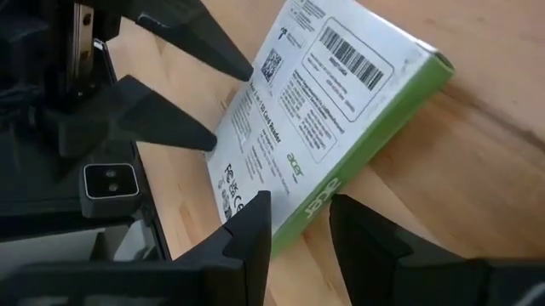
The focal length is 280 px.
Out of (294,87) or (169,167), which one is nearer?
(294,87)

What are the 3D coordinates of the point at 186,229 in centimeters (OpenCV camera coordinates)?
(-7.0, 5.7, 21.0)

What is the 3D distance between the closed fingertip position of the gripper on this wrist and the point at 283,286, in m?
0.057

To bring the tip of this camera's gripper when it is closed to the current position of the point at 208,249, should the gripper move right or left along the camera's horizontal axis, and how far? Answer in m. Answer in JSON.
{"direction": "left", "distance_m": 0.026}

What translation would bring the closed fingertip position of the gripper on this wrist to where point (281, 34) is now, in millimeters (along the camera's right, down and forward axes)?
(-9, -74, 16)

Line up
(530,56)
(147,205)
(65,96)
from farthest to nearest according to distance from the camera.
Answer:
(147,205)
(65,96)
(530,56)

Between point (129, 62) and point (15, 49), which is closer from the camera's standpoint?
point (15, 49)

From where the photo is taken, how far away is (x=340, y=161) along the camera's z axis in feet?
0.305

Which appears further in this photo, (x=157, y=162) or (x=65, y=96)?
(x=157, y=162)

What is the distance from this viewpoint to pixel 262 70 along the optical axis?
0.443 ft

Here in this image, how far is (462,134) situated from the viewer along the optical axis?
0.293 ft

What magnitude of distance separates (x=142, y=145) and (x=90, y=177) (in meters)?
0.056

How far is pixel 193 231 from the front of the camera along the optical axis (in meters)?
0.204

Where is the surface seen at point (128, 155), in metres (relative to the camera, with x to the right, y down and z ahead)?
(-0.167, 0.001, 0.307)

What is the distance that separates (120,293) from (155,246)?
23.9cm

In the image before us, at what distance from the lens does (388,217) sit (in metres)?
0.105

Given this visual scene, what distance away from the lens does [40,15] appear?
0.354 feet

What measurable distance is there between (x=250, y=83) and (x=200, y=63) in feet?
0.304

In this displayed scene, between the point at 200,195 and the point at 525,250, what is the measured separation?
0.577ft

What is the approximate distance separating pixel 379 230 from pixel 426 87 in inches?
1.67

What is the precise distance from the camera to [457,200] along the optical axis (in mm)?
89

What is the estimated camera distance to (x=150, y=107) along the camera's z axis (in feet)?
0.499

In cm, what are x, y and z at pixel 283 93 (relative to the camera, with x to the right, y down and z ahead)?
(0.2, -2.7, 12.0)

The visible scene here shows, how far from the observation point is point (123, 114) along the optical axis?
0.144 metres

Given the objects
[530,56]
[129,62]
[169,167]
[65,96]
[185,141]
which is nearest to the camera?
[530,56]

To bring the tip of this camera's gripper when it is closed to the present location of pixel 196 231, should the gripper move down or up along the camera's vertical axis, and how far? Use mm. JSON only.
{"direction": "down", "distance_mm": 37}

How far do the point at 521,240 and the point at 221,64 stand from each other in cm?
12.9
